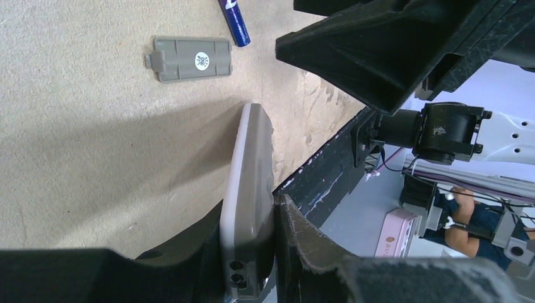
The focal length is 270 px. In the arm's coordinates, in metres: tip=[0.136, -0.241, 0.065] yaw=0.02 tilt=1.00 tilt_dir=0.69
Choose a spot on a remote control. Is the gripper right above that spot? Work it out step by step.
Remote control: pixel (249, 183)
Going straight down, the gripper lands at: (189, 172)
Gap right in the image ~ -0.020 m (as if seen from straight overhead; perspective puts the point's pixel right of the landing spot)
Gap up in the image ~ 0.018 m (as if seen from straight overhead; perspective puts the point's pixel below the landing spot)
Image right, in the arm's axes = (cos(yaw), sin(yaw)) = (cos(0.02), sin(0.02)) = (1.000, 0.020)
Image up, in the arm's axes = (-sin(yaw), cos(yaw)) = (-0.020, 1.000)
Move = gap right * image right + gap up * image up = -0.020 * (1.000, 0.020) + 0.018 * (-0.020, 1.000) = (-0.020, 0.018) m
Target = tip + move = (0.136, -0.241) + (-0.020, 0.018) = (0.116, -0.223) m
Length of the move = sqrt((-0.020)**2 + 0.018**2) = 0.027 m
Lined up (within 0.02 m)? 0.027 >= 0.02, so no
